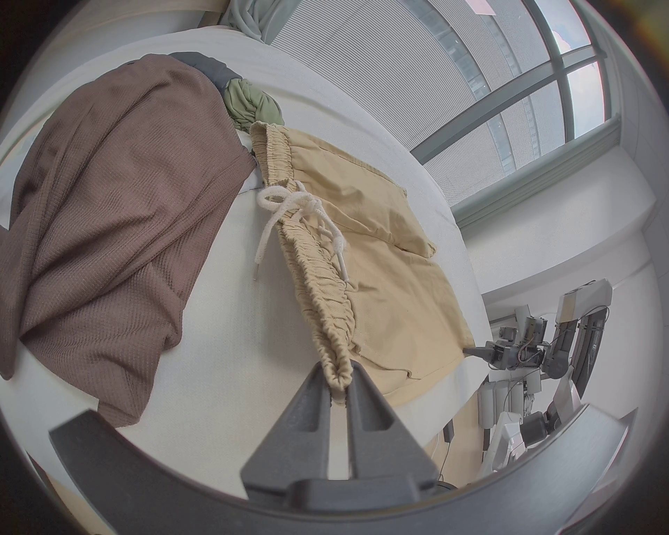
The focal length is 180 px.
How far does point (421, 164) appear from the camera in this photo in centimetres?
124.8

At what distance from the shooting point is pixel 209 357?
11.3cm

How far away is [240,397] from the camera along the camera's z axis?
11.5cm

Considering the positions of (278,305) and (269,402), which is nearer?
(269,402)

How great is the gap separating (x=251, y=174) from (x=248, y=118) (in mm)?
112

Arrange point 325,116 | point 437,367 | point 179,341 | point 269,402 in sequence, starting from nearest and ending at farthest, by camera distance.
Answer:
point 179,341 < point 269,402 < point 437,367 < point 325,116

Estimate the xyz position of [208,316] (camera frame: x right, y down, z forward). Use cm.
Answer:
(-10.2, 3.9, 12.6)

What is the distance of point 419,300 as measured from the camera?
1.021 ft

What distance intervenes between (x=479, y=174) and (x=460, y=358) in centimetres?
177.8

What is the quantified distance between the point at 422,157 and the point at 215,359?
1.630 metres

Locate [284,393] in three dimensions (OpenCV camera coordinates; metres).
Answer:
(-0.044, 0.111, 0.137)

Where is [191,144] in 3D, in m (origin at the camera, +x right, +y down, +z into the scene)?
(-0.135, -0.117, 0.121)

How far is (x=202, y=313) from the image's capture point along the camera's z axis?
123 mm

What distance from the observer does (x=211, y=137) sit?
0.140m

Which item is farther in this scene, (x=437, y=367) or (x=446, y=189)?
(x=446, y=189)

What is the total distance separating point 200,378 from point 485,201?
7.165 ft

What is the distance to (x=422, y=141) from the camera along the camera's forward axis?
1182mm

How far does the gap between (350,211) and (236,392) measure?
226mm

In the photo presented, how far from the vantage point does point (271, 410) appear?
12.4 cm

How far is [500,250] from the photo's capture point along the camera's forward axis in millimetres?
1474

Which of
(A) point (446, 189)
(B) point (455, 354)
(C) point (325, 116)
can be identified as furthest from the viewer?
(A) point (446, 189)

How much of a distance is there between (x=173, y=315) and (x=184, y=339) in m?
0.022

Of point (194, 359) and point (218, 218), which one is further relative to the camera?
point (218, 218)
